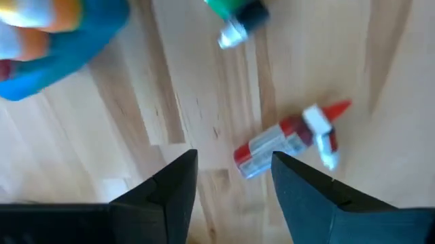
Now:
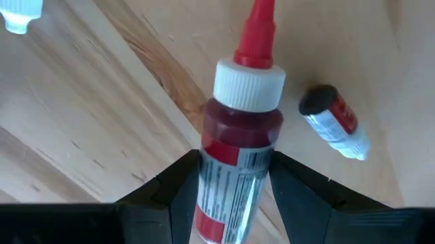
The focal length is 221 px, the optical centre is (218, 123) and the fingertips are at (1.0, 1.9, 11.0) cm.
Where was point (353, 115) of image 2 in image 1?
[337, 143]
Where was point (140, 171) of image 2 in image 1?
[218, 127]
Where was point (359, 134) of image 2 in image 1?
[337, 154]
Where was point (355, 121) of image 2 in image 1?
[337, 146]
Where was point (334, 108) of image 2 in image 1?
[331, 137]
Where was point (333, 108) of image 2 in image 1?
[331, 136]
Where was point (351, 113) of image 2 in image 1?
[336, 142]
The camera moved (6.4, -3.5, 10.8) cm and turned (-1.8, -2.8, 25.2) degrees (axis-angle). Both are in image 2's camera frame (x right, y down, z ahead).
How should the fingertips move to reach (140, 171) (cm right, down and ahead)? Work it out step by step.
Match in image 1: (218, 127)
Lens distortion: small
With the camera's turn undone = (218, 127) rotated by (1.8, 2.8, -25.2) degrees = (229, 118)
Disparity in x = 229 − 140 = 89 px
Pixels from centre = 229 − 218 = 11 px
Depth = (focal length × move right − pixels from centre × move ahead) / disparity = (221 × 6.4 − 11 × 10.8) / 89 = (1414.4 − 118.8) / 89 = 1295.6 / 89 = 14.6 cm
Right of the camera = (x − centre x) × depth / focal length = (140 − 218) × 14.6 / 221 = -5.2 cm
Down from the camera = (y − centre y) × depth / focal length = (171 − 123) × 14.6 / 221 = 3.2 cm
Offset = (right, down, depth) − fingertips = (-5.2, 3.2, 14.6) − (1.0, 1.9, 11.0) = (-6.2, 1.3, 3.6) cm
If I closed now, would that point be between the fingertips? no
